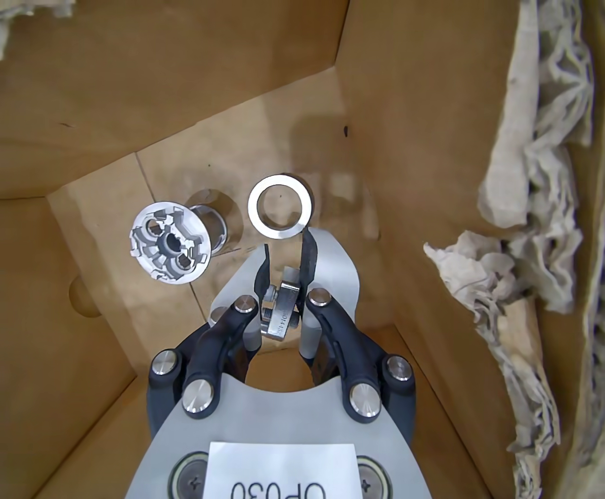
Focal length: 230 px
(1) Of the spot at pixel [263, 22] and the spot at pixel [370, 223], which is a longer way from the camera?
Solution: the spot at pixel [370, 223]
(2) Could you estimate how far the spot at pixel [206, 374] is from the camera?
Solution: 0.062 meters
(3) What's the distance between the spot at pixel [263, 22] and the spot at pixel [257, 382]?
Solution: 0.248 meters
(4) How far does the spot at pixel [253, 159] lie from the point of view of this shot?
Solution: 0.185 meters
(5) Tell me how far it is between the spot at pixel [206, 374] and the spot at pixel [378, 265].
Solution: 0.166 meters
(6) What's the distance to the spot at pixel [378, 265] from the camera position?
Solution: 0.193 meters
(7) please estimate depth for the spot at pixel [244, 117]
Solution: 0.177 meters
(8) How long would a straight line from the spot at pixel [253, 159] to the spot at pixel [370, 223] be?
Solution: 0.110 meters
